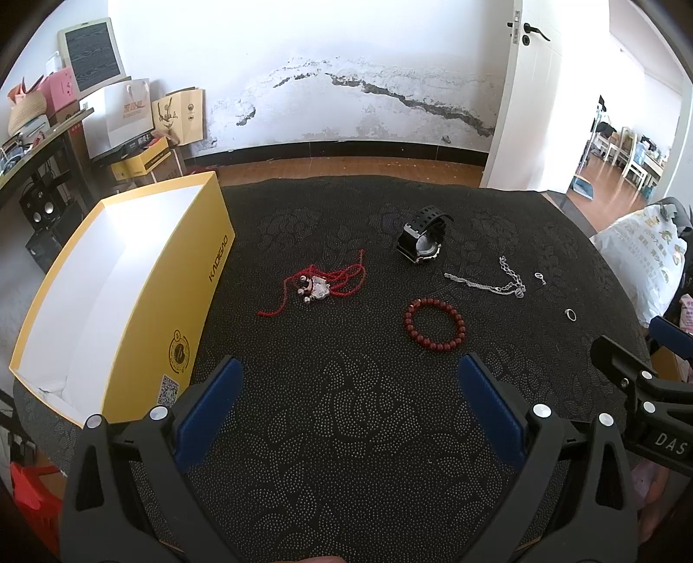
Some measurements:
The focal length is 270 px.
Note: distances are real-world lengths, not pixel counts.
(1) What's the length of the vector from the spot at [375, 290] to the spot at [123, 300]?
Solution: 35.4 centimeters
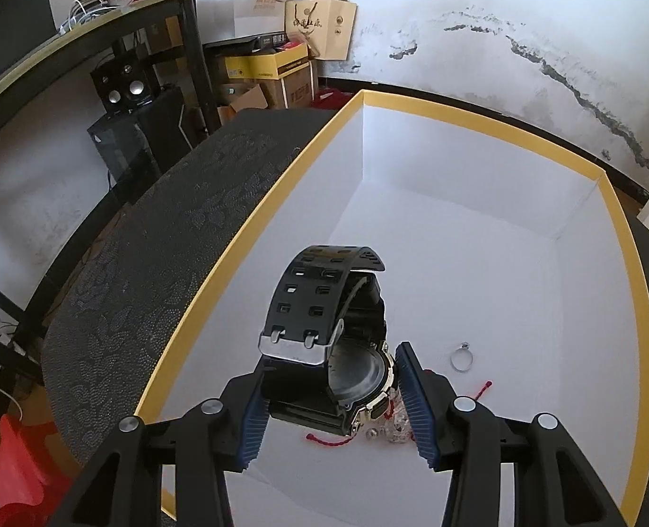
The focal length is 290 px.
(2) What's the length of the vector from the spot at [448, 185] to the spot at [251, 484]?
Solution: 30.7 centimeters
